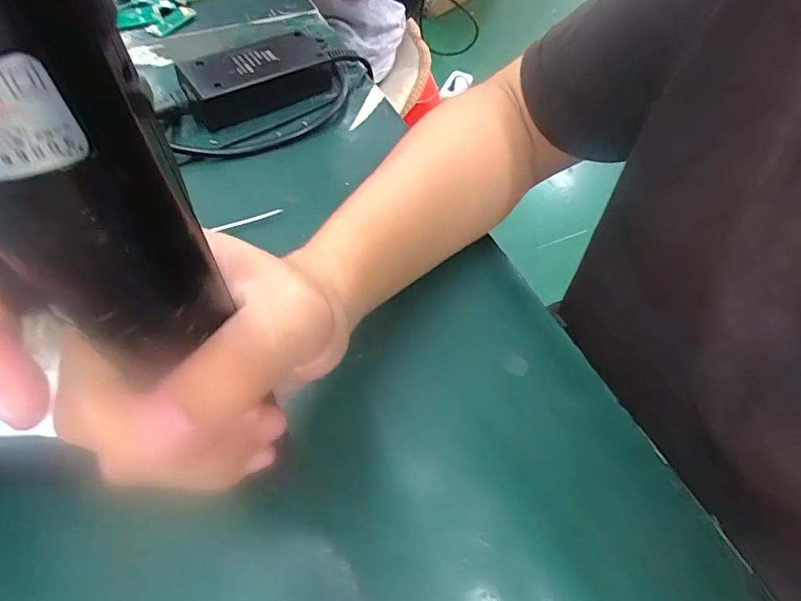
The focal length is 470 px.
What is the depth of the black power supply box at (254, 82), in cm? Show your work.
Edge pixels: (186, 99), (331, 61)
Actual span ≈ 12.5 cm
Apparent span = √((331 - 186)² + (99 - 61)²) = 150 px
Distance from the camera = focal length × actual span / apparent span = 470 × 12.5 / 150 = 39.2 cm
